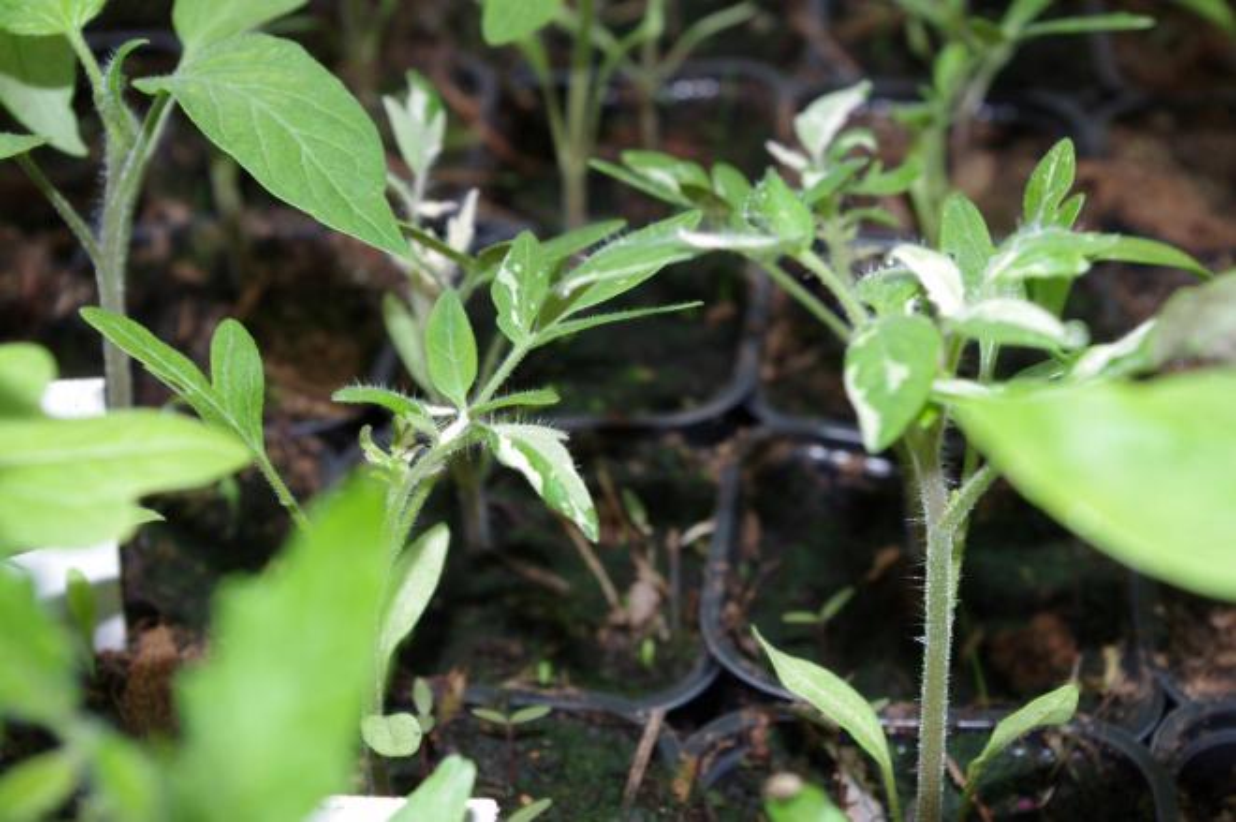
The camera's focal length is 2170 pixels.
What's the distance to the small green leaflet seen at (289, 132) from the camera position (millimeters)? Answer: 272 millimetres
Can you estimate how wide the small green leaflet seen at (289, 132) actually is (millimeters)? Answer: 16 millimetres
